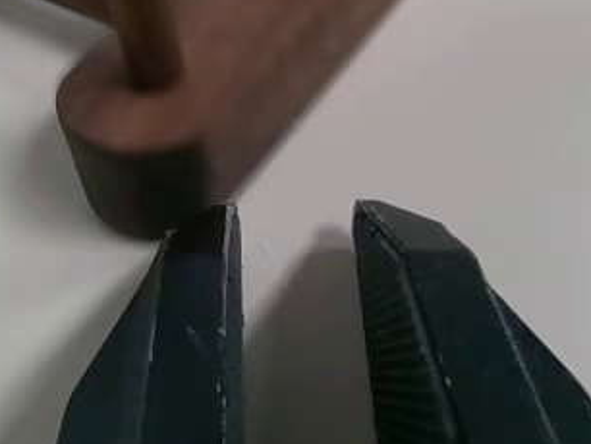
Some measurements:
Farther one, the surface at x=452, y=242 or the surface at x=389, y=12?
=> surface at x=389, y=12
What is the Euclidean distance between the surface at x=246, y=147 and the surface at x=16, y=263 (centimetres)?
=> 3.6
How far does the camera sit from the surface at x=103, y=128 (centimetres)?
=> 9.6
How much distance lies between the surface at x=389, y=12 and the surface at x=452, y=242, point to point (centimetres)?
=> 6.7
